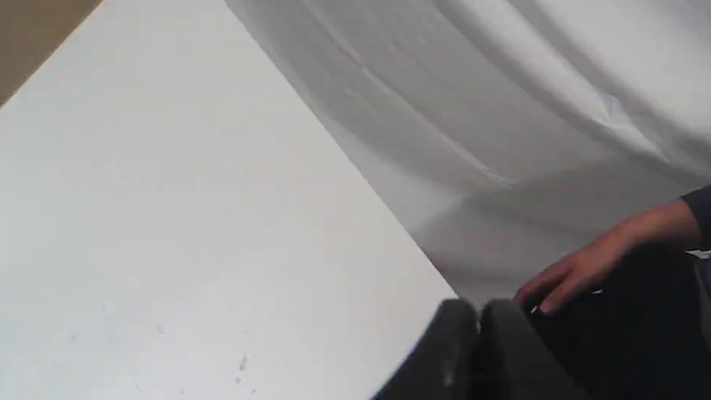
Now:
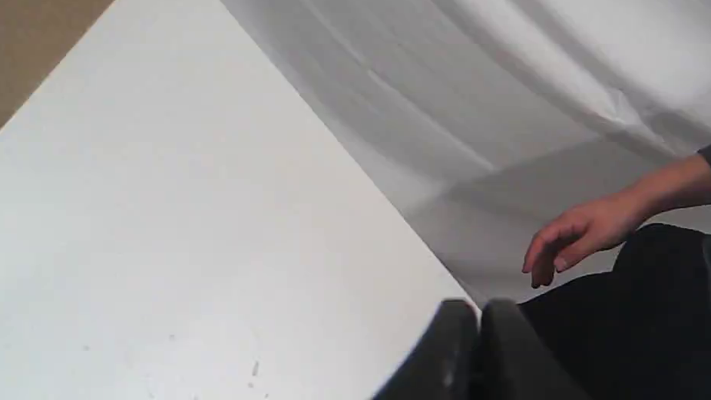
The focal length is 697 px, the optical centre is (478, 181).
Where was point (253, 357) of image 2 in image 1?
[241, 352]
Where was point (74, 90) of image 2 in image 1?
[68, 78]
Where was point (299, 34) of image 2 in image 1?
[296, 28]
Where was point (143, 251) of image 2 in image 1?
[133, 242]
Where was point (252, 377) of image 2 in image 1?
[239, 372]
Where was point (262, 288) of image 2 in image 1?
[251, 282]
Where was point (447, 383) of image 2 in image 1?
on the gripper
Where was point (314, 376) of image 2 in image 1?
[301, 372]
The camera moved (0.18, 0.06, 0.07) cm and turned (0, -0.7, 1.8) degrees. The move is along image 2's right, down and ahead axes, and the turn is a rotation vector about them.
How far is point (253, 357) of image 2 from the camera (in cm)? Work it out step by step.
Same point in image 1: (241, 352)
Lens distortion: small
With the camera's turn undone = (241, 352) rotated by (0, 0.7, -1.8) degrees = (256, 359)
Shift in x = 256 - 253 = 3 px, too small to triangulate
Depth ~ 41.5 cm
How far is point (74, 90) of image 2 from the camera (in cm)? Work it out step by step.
Same point in image 1: (68, 78)
Lens distortion: small
With the camera's turn undone = (68, 78) rotated by (0, 0.7, -1.8) degrees = (76, 91)
Shift in x = 76 - 74 = 2 px, too small to triangulate
Depth ~ 42.5 cm
